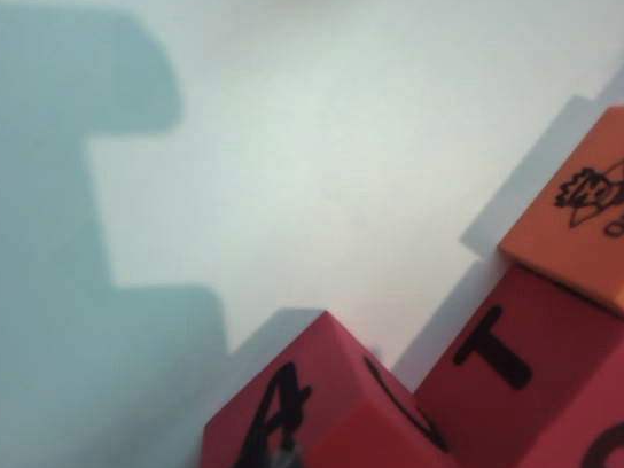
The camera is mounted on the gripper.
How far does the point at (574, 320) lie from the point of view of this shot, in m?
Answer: approximately 0.124 metres
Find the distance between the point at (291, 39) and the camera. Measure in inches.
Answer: approximately 5.3 inches
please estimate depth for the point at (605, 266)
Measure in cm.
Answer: approximately 11.5 centimetres
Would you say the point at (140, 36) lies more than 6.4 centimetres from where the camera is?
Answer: yes
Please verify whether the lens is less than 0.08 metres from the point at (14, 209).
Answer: no
